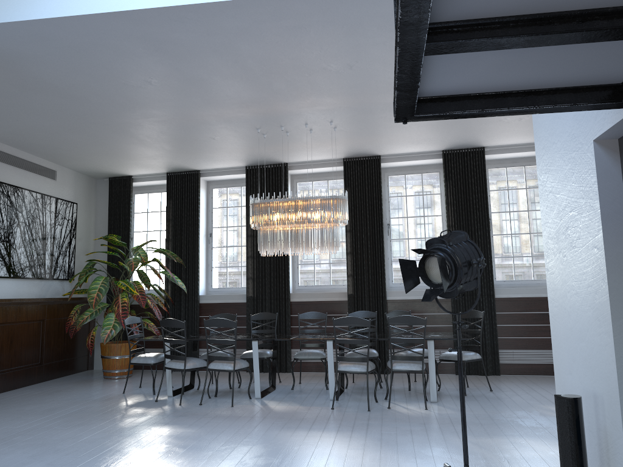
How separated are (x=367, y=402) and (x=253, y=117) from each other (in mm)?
3478

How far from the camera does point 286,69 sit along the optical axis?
5.11 metres

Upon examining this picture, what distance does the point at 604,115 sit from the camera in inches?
96.2

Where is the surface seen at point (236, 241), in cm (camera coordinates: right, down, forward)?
(-129, 50, 926)

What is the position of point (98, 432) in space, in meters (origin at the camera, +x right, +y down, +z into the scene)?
(-1.93, 2.00, 4.90)

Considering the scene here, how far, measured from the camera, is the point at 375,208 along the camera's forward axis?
27.3ft

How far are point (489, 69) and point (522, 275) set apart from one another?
6.82m

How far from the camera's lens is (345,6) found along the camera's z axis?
4004 millimetres

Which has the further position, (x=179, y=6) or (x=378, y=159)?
(x=378, y=159)

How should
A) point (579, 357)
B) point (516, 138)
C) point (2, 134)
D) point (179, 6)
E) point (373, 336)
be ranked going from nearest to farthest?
point (579, 357) → point (179, 6) → point (373, 336) → point (2, 134) → point (516, 138)

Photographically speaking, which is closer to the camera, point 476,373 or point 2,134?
point 2,134

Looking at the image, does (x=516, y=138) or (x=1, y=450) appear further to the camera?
(x=516, y=138)

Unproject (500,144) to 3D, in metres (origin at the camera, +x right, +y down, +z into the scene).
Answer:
(2.78, -0.99, 7.92)

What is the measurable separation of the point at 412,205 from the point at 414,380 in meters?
2.73

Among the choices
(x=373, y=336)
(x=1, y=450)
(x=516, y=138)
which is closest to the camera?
(x=1, y=450)

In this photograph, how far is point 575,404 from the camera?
2.52 metres

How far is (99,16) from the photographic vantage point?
13.4 ft

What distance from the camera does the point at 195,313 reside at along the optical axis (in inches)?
346

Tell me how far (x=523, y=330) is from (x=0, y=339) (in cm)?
713

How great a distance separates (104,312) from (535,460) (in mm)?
6617

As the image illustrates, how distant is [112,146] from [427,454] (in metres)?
5.81

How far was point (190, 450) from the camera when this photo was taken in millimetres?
4255

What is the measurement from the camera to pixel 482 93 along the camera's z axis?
2.15 meters
